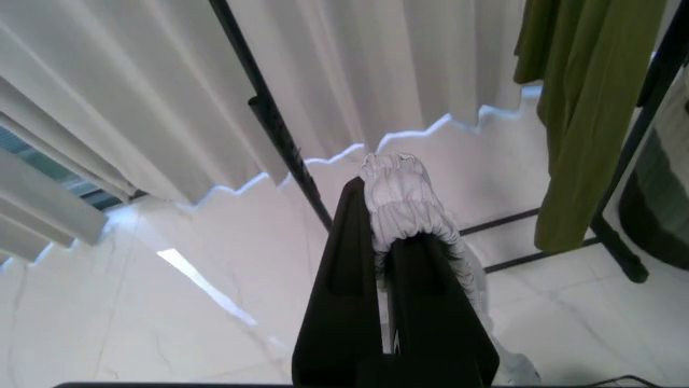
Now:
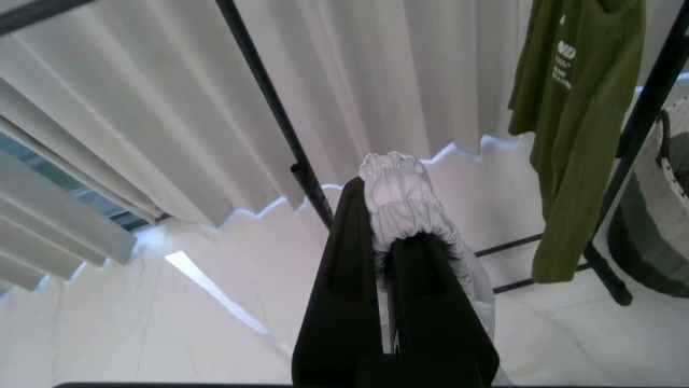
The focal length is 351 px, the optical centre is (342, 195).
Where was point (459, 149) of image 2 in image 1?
[455, 120]
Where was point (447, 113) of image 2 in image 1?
[442, 79]
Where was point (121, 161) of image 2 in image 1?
[84, 128]
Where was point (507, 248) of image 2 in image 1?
[506, 222]
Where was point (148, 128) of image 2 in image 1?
[111, 89]
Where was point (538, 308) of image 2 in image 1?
[542, 287]
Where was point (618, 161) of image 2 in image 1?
[637, 113]
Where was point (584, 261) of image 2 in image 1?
[591, 235]
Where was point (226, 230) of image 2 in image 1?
[204, 207]
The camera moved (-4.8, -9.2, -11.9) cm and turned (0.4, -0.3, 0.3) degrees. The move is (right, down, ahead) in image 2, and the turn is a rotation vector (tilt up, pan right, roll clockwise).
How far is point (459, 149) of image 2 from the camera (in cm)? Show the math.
In image 1: (455, 120)
Lens distortion: small
Without the rotation = (455, 120) rotated by (-0.4, 0.3, -0.3) degrees = (456, 122)
Shift in y = 122 - 149 = -27 px
Pixels from centre = 122 - 195 = -73 px
Depth = (focal length * move down - pixels from centre * move ahead) / shift = (351 * (-9.2) - (-73) * (-11.9)) / (-27) = (-3229.2 - 868.7) / (-27) = -4097.9 / (-27) = 151.8 cm
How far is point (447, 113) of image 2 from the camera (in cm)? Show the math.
In image 1: (442, 79)
Lens distortion: small
Without the rotation = (442, 79) rotated by (-0.4, 0.3, -0.3) degrees = (443, 81)
Shift in y = 81 - 113 = -32 px
Pixels from centre = 81 - 195 = -114 px
Depth = (focal length * move down - pixels from centre * move ahead) / shift = (351 * (-9.2) - (-114) * (-11.9)) / (-32) = (-3229.2 - 1356.6) / (-32) = -4585.8 / (-32) = 143.3 cm
